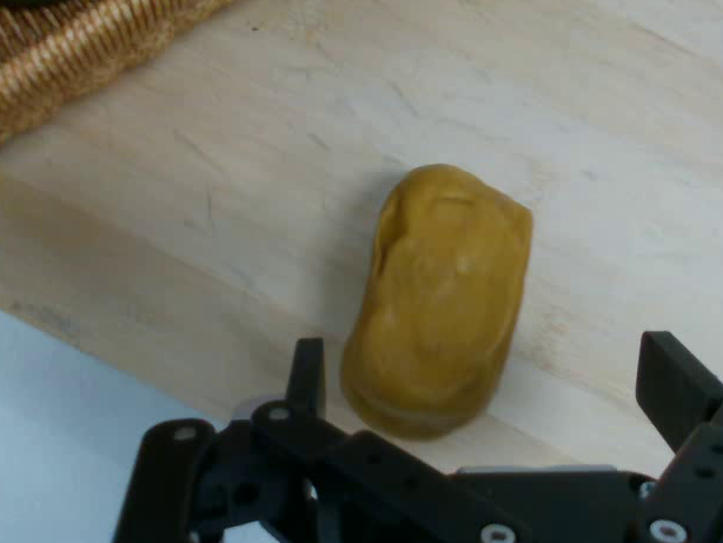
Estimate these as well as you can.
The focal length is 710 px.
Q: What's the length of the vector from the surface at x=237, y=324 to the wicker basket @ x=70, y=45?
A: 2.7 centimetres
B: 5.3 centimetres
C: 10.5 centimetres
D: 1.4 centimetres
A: C
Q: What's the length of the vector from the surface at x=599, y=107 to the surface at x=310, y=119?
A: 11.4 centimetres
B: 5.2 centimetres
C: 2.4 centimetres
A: A
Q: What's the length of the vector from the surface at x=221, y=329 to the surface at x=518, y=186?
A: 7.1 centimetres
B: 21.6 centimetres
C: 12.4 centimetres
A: C
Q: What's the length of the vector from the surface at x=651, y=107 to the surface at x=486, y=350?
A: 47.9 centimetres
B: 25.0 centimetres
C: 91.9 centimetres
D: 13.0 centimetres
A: D
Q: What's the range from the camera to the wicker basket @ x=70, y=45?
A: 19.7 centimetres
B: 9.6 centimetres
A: A
